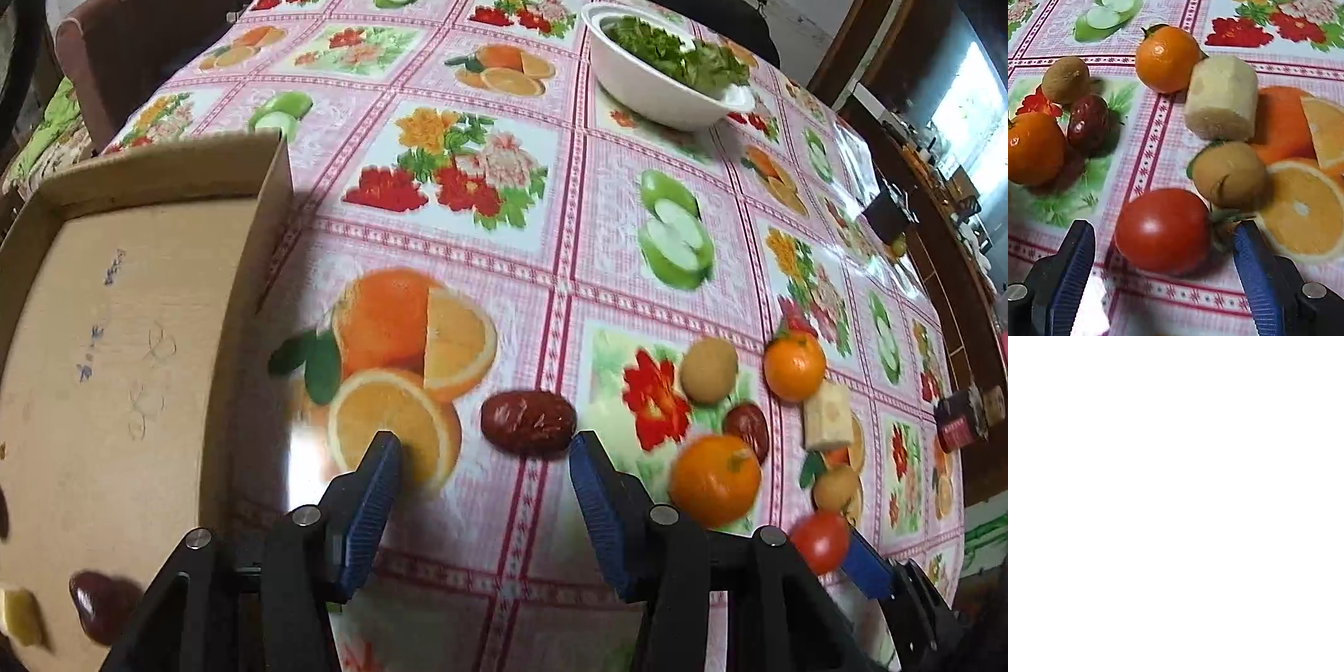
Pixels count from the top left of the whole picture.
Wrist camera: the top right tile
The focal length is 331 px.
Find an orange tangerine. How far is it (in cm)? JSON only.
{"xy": [1167, 58], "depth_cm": 15.3}
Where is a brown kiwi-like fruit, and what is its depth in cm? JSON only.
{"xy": [1232, 174], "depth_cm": 11.8}
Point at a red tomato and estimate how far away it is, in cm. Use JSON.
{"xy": [1162, 238], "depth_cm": 10.6}
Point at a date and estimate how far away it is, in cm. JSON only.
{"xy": [1088, 120], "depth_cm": 15.4}
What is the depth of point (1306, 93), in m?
0.157
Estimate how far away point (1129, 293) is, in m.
0.121
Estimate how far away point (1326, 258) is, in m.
0.112
